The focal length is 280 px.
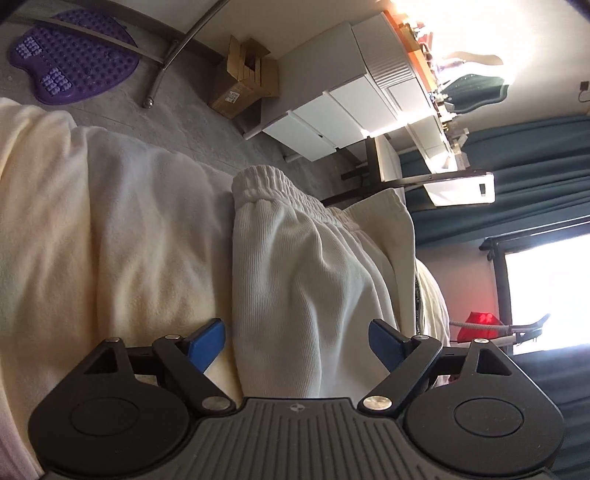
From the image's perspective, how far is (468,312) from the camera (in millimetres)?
1569

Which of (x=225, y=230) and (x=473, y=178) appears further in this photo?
(x=473, y=178)

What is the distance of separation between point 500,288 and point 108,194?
2.014m

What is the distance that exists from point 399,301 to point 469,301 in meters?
1.594

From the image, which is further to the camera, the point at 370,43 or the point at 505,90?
the point at 505,90

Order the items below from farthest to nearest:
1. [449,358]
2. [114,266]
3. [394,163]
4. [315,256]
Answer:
[394,163]
[315,256]
[114,266]
[449,358]

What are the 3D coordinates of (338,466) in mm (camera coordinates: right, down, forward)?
(8, 40, 41)

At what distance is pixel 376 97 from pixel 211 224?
3.211 ft

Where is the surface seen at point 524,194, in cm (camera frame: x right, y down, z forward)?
(150.0, -41.6, 132.4)

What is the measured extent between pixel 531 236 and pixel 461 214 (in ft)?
1.968

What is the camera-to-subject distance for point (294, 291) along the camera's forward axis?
0.664 feet

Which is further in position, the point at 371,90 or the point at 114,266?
the point at 371,90

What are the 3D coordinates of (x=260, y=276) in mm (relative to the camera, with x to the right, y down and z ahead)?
(-25, 14, 186)

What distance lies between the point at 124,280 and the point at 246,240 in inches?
3.50

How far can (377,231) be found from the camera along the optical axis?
41.4cm

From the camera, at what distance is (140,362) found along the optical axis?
8.5 centimetres

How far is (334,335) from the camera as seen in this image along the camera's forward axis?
0.210 m

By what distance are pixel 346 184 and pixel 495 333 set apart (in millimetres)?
1385

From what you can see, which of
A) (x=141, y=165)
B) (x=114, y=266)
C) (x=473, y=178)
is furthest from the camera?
(x=473, y=178)

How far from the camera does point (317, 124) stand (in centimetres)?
106.7

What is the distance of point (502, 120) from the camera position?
4.464 ft

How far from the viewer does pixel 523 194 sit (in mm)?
1331

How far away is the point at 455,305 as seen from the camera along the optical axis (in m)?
1.635
